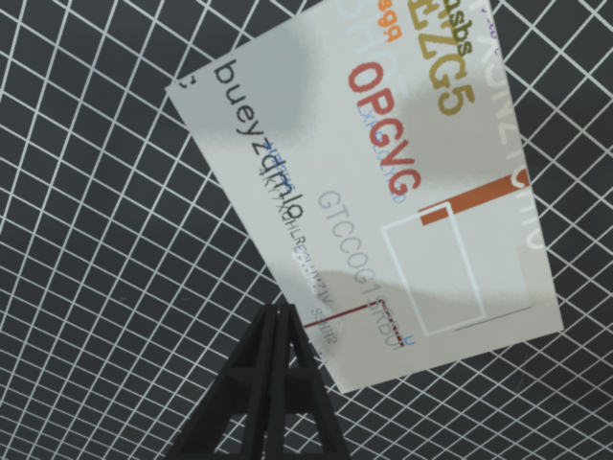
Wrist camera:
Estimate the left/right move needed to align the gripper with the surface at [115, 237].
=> Maybe 0.096 m left.
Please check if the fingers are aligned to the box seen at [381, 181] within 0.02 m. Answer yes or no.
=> No.
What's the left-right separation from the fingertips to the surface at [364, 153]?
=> Roughly 0.026 m right for the surface at [364, 153].
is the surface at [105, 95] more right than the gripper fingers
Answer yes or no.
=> No.
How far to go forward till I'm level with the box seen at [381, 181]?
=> I'd say 0.029 m.
